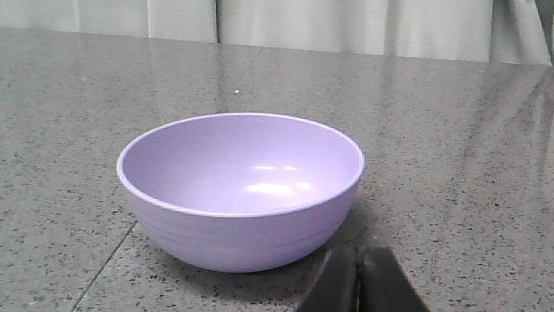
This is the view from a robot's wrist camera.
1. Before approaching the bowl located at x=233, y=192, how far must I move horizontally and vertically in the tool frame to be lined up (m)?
Left by 0.078 m, then down by 0.083 m
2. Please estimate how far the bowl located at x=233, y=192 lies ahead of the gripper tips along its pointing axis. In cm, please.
22.4 cm
